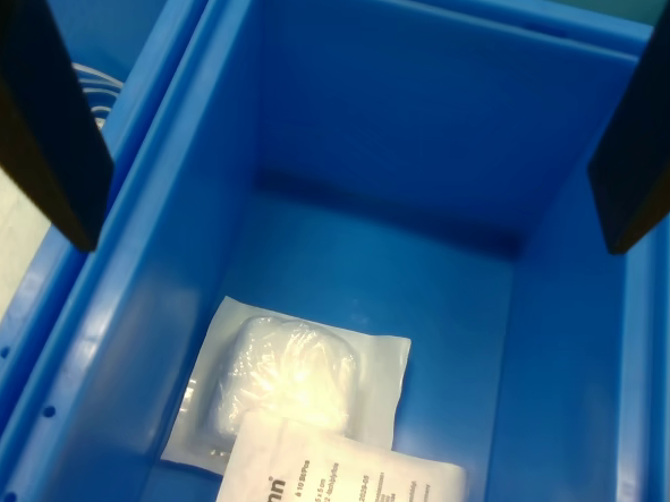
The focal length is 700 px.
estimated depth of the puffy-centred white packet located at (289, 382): 26 centimetres.
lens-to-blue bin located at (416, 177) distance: 31 centimetres.
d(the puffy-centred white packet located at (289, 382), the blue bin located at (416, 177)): 11 centimetres.
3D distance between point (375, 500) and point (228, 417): 6 centimetres.
